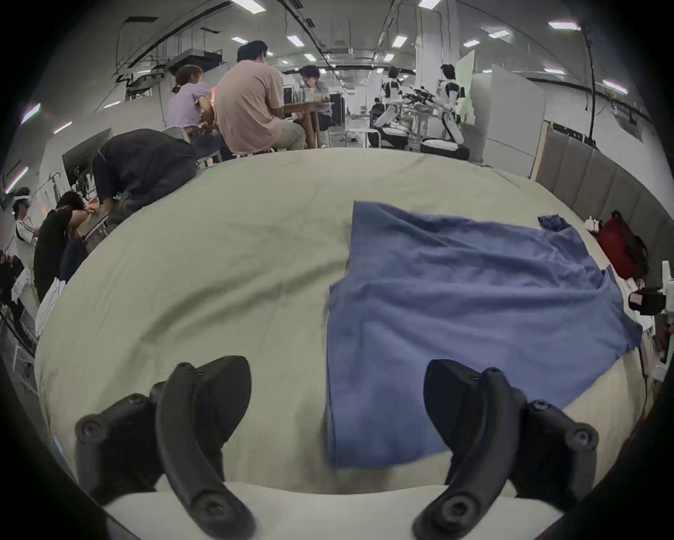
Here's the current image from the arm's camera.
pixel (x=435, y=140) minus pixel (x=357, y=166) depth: 163.9 centimeters.
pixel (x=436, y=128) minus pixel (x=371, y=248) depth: 221.9 centimeters.
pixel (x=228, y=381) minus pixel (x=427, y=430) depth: -3.0 centimeters.
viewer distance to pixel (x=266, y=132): 100.5 centimeters.
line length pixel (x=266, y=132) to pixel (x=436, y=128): 289.2 centimeters.
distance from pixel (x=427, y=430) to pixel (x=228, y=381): 13.2 centimeters.
